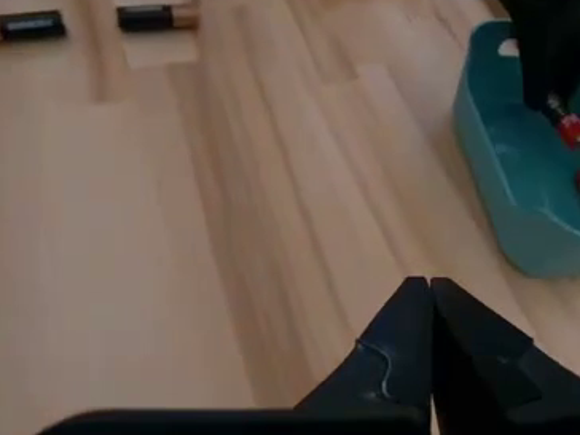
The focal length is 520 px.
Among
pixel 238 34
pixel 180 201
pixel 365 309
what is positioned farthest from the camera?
pixel 238 34

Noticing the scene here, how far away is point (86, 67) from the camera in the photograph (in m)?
0.321

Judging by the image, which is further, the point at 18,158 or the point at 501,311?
the point at 18,158

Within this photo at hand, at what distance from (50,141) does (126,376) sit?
0.442 ft

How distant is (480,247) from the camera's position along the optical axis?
0.910ft

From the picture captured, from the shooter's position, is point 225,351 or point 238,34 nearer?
point 225,351

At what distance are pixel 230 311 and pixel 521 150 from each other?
0.687ft

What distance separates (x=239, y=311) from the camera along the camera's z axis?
24.8cm

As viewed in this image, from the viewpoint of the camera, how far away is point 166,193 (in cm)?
28.0

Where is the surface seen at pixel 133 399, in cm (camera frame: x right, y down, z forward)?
(-6.3, 7.4, 22.5)

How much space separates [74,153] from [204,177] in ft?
0.219

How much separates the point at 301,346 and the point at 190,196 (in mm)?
98

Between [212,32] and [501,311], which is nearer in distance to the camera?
[501,311]

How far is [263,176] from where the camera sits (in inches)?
11.44

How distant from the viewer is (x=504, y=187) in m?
0.255

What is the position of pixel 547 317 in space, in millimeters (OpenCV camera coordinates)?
(136, 54, 258)

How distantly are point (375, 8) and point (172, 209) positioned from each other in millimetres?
223

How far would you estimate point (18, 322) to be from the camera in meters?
0.239

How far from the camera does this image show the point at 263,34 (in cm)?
35.2

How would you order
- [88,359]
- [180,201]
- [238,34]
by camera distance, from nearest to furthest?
[88,359]
[180,201]
[238,34]

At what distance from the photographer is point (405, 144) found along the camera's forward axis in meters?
0.313

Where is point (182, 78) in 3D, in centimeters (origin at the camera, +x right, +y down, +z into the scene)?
(-6.3, -8.3, 32.3)

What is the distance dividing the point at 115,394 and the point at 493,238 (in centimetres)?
20.3
